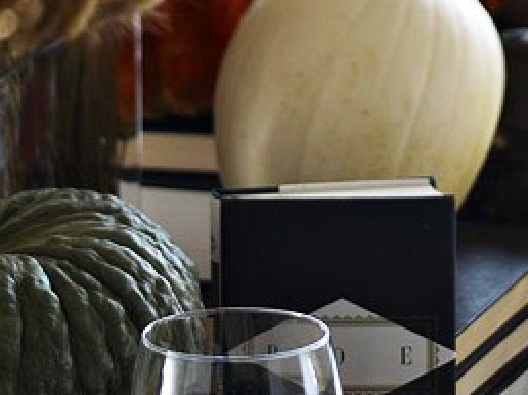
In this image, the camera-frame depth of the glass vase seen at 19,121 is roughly 190.7 cm.
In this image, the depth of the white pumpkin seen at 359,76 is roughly 189.0 cm.
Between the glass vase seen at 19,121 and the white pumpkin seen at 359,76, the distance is 20.0 cm.
